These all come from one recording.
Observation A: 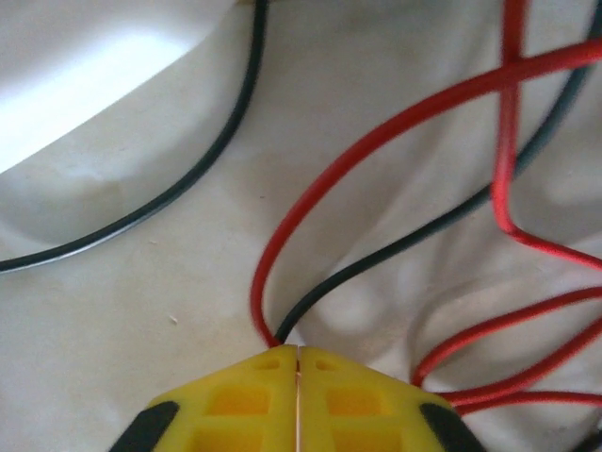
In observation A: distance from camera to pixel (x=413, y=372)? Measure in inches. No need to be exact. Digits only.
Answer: 4
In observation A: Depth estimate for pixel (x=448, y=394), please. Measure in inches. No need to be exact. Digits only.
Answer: 4
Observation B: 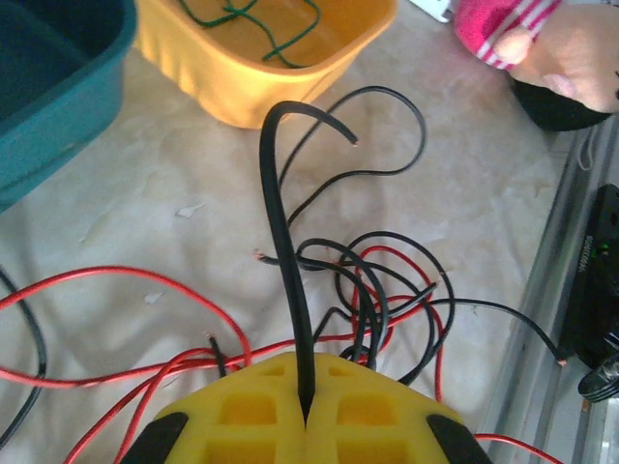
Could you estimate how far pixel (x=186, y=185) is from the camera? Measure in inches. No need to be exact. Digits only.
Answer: 9
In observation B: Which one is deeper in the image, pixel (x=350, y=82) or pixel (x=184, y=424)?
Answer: pixel (x=350, y=82)
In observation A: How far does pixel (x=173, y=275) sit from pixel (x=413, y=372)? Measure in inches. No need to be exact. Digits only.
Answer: 3
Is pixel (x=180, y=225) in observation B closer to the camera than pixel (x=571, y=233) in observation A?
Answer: No
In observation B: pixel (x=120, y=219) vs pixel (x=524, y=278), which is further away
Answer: pixel (x=524, y=278)
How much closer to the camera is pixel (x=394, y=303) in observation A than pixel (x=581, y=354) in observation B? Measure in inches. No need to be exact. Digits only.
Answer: 7
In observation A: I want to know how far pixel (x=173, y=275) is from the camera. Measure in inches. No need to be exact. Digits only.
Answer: 4
